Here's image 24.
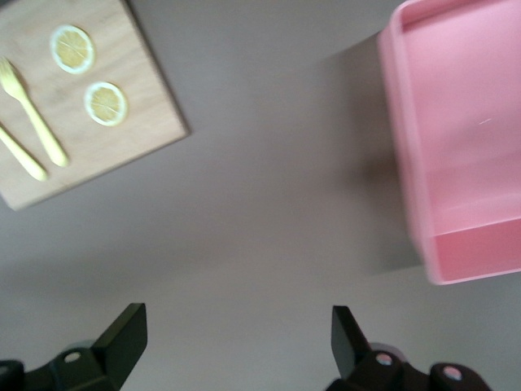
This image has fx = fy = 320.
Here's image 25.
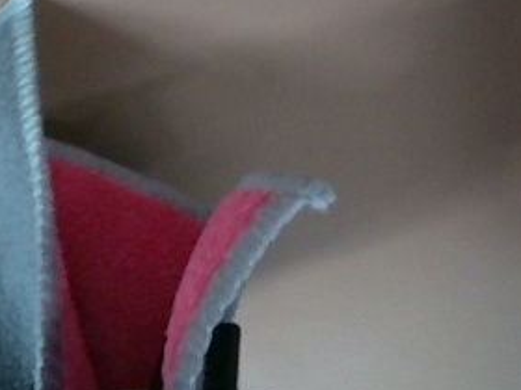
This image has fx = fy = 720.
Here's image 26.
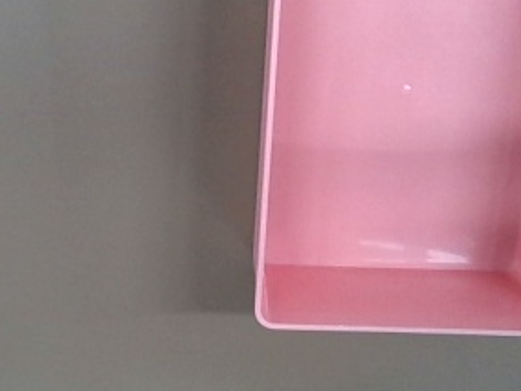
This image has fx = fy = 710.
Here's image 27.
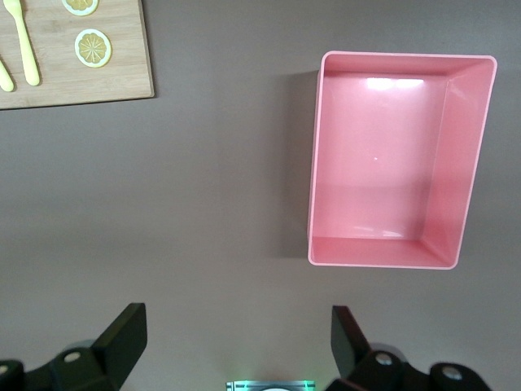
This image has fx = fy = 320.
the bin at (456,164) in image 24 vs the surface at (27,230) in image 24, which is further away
The surface at (27,230) in image 24.

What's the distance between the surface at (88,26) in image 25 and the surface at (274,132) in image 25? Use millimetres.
~65 mm.

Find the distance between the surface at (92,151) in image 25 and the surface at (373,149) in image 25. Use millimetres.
~90 mm.

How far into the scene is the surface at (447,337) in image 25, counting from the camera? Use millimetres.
~285 mm.

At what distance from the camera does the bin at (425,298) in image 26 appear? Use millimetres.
~580 mm.

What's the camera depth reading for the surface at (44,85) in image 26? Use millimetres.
~547 mm.

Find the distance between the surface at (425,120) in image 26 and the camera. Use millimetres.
~591 mm.

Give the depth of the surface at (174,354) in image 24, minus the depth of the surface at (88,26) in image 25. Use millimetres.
400 mm.

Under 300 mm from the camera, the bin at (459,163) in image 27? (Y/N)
N.

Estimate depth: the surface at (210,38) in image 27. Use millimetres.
~520 mm.

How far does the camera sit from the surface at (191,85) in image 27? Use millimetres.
~540 mm.

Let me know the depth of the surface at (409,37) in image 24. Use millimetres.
~386 mm.

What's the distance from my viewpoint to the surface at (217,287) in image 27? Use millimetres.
~634 mm.

